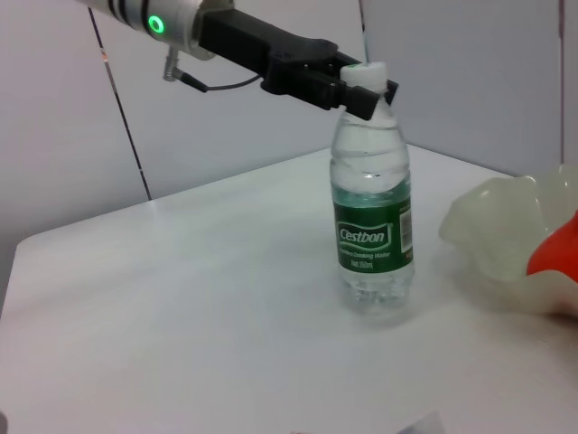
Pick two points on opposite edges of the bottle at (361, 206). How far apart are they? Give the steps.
Physical size ≈ 5.9 cm
Edges: (334, 208), (410, 203)
Size in the image = √((410 - 334)² + (208 - 203)²) = 76 px
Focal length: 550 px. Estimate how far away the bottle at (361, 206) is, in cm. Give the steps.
Depth = focal length × physical size / size in the image = 550 × 5.9 / 76 = 42.7 cm
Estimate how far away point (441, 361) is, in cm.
38.3
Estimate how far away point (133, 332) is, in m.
0.50
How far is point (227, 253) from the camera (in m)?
0.61
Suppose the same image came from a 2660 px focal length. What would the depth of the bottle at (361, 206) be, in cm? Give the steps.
Depth = focal length × physical size / size in the image = 2660 × 5.9 / 76 = 206.5 cm
